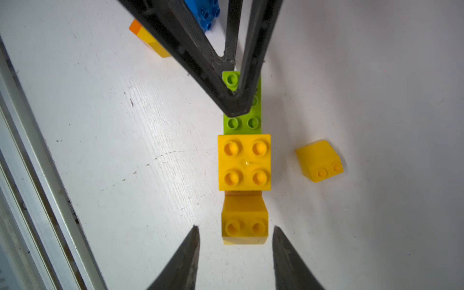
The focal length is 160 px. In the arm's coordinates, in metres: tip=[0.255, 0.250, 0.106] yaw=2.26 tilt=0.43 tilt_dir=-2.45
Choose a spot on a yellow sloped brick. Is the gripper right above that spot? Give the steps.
Yellow sloped brick: at (245, 218)
Going straight down, the gripper lands at: (233, 229)
Offset right in the picture ≈ 0.007 m
Offset up in the picture ≈ 0.006 m
Picture right, in the arm's axes = (cos(yaw), sin(yaw)) = (cos(2.26), sin(2.26)) = (-0.636, 0.772)
Picture up, in the arm's axes = (-sin(yaw), cos(yaw)) = (-0.772, -0.636)
Move = offset right × picture right + offset up × picture up = 0.007 × (-0.636, 0.772) + 0.006 × (-0.772, -0.636) = (-0.009, 0.002) m
Target = tip + move = (0.255, 0.250) + (-0.009, 0.002) = (0.246, 0.252) m
Distance to move = √((-0.009)² + 0.002²) = 0.009 m
Lined up (within 0.02 m)? 0.009 < 0.02, so yes
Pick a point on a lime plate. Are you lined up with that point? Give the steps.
Lime plate: at (242, 123)
Going straight down, the gripper lands at: (233, 229)
Offset right in the picture ≈ 0.006 m
Offset up in the picture ≈ 0.062 m
Picture right, in the arm's axes = (cos(yaw), sin(yaw)) = (cos(2.26), sin(2.26)) = (-0.636, 0.772)
Picture up, in the arm's axes = (-sin(yaw), cos(yaw)) = (-0.772, -0.636)
Move = offset right × picture right + offset up × picture up = 0.006 × (-0.636, 0.772) + 0.062 × (-0.772, -0.636) = (-0.052, -0.035) m
Target = tip + move = (0.255, 0.250) + (-0.052, -0.035) = (0.203, 0.215) m
Distance to move = √((-0.052)² + (-0.035)²) = 0.063 m
Lined up (within 0.02 m)? 0.063 ≥ 0.02, so no
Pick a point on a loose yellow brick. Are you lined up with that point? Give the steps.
Loose yellow brick: at (318, 161)
Going straight down, the gripper lands at: (233, 229)
Offset right in the picture ≈ 0.086 m
Offset up in the picture ≈ 0.032 m
Picture right, in the arm's axes = (cos(yaw), sin(yaw)) = (cos(2.26), sin(2.26)) = (-0.636, 0.772)
Picture up, in the arm's axes = (-sin(yaw), cos(yaw)) = (-0.772, -0.636)
Move = offset right × picture right + offset up × picture up = 0.086 × (-0.636, 0.772) + 0.032 × (-0.772, -0.636) = (-0.079, 0.046) m
Target = tip + move = (0.255, 0.250) + (-0.079, 0.046) = (0.176, 0.296) m
Distance to move = √((-0.079)² + 0.046²) = 0.091 m
Lined up (within 0.02 m)? 0.091 ≥ 0.02, so no
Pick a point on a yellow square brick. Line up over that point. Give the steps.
Yellow square brick: at (245, 162)
Going straight down, the gripper lands at: (233, 229)
Offset right in the picture ≈ 0.007 m
Offset up in the picture ≈ 0.041 m
Picture right, in the arm's axes = (cos(yaw), sin(yaw)) = (cos(2.26), sin(2.26)) = (-0.636, 0.772)
Picture up, in the arm's axes = (-sin(yaw), cos(yaw)) = (-0.772, -0.636)
Move = offset right × picture right + offset up × picture up = 0.007 × (-0.636, 0.772) + 0.041 × (-0.772, -0.636) = (-0.036, -0.021) m
Target = tip + move = (0.255, 0.250) + (-0.036, -0.021) = (0.219, 0.229) m
Distance to move = √((-0.036)² + (-0.021)²) = 0.042 m
Lined up already (within 0.02 m)? 0.042 ≥ 0.02, so no
